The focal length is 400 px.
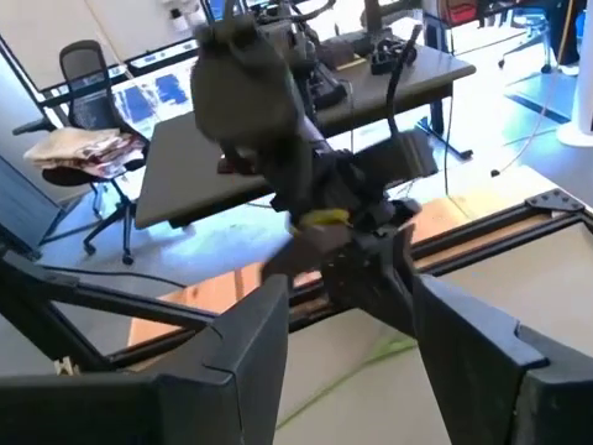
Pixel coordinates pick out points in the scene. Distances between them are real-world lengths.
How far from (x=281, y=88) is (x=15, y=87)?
3.116 m

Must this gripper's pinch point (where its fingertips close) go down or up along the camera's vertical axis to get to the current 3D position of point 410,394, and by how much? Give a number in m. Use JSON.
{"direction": "down", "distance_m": 0.179}

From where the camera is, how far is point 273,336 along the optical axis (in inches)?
3.14

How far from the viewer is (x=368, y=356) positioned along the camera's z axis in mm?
501

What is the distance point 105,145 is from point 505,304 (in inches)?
83.02

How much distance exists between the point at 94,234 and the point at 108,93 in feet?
2.850

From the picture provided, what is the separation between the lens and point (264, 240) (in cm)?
217.8

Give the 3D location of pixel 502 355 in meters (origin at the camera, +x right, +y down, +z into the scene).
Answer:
(0.033, 0.022, 0.063)

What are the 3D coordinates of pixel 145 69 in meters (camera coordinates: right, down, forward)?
(-0.989, -1.000, 2.678)

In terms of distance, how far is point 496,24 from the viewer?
10.291 feet

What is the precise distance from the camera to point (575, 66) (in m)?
2.670

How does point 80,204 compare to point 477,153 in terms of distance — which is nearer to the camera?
point 477,153

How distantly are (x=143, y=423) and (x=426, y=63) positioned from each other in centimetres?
96.2

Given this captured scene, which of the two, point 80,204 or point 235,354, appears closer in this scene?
point 235,354

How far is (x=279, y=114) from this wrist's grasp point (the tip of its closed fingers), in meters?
0.144

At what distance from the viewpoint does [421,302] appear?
0.096 meters

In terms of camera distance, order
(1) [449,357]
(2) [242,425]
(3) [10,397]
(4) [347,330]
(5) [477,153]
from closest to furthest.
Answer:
(3) [10,397]
(2) [242,425]
(1) [449,357]
(4) [347,330]
(5) [477,153]

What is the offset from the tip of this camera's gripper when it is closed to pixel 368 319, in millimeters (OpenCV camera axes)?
(82, 114, 435)

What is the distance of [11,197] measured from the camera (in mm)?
2743

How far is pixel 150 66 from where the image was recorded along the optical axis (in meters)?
2.683

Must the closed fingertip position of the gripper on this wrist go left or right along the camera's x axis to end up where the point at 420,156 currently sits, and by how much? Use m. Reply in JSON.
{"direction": "right", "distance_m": 0.061}

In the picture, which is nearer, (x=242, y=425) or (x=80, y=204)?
(x=242, y=425)

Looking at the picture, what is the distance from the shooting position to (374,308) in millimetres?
266

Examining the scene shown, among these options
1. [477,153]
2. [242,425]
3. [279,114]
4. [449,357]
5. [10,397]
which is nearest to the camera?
[10,397]

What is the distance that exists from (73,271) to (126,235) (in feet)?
1.195

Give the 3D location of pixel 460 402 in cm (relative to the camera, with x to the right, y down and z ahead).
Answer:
(3.2, 3.6, 7.7)

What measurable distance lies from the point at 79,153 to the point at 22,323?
6.043 ft
